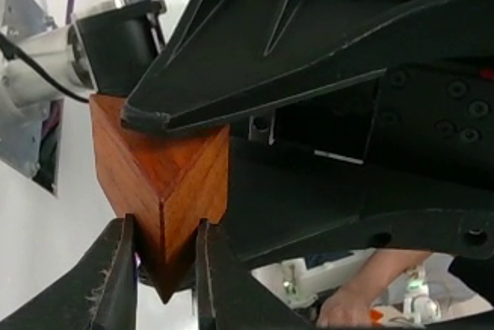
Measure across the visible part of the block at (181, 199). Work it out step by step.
Real size ≈ 3.0 cm
Edges: (109, 199), (227, 199)
Apparent size = 227 - 109 = 118 px
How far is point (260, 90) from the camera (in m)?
0.14
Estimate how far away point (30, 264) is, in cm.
55.5
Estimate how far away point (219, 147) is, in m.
0.15
